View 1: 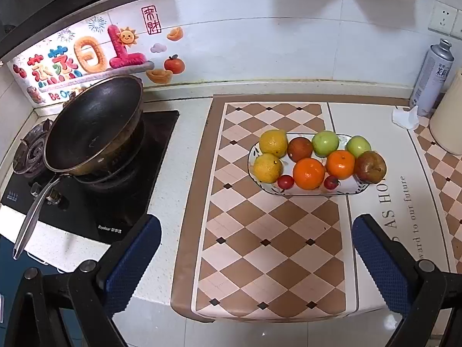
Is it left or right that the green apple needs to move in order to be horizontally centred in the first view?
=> Left.
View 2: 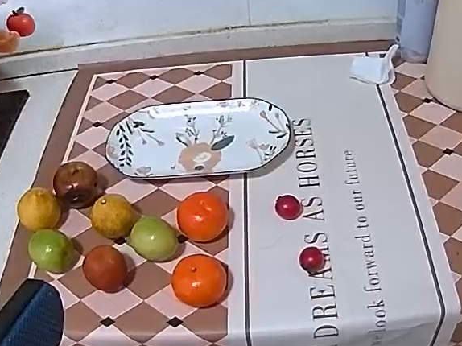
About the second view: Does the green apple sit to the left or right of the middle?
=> Left.
